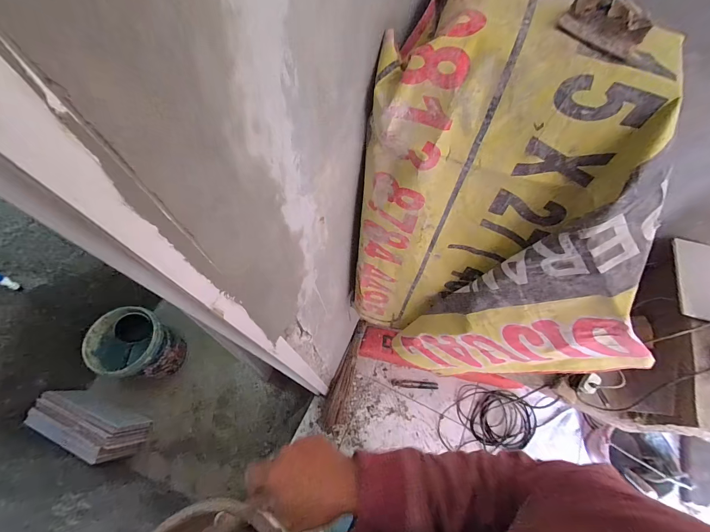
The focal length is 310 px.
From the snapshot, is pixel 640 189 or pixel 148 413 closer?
pixel 640 189

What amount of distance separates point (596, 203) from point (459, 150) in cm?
21.0

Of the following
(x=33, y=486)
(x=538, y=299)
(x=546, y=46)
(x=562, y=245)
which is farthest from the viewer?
(x=33, y=486)

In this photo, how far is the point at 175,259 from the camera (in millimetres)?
266

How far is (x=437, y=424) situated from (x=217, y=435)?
1.09m

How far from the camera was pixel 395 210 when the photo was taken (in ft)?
1.89

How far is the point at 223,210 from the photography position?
0.965 feet

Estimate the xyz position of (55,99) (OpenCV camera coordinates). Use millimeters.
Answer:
(-148, -82, 153)

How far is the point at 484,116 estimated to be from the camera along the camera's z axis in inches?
16.64

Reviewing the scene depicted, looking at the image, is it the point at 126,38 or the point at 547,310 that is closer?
the point at 126,38

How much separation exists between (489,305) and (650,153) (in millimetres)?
341

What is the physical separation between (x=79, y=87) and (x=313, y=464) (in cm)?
34.4

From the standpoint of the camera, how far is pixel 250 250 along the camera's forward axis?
0.36 metres

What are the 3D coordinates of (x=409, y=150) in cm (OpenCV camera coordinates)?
(8.4, -17.9, 47.8)

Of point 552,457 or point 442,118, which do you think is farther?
point 552,457

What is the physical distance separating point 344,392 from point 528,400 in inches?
33.32

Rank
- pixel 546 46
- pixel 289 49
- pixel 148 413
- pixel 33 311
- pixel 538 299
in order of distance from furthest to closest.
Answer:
pixel 148 413
pixel 33 311
pixel 538 299
pixel 546 46
pixel 289 49

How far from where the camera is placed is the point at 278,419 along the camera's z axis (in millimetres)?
1573

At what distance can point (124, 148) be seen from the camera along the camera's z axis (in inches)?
7.48

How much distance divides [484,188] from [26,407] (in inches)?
74.63

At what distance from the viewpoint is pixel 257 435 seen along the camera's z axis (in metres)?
1.55

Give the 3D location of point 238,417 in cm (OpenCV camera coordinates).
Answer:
(-59.9, 78.4, 159.6)

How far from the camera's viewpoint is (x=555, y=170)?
0.45 m
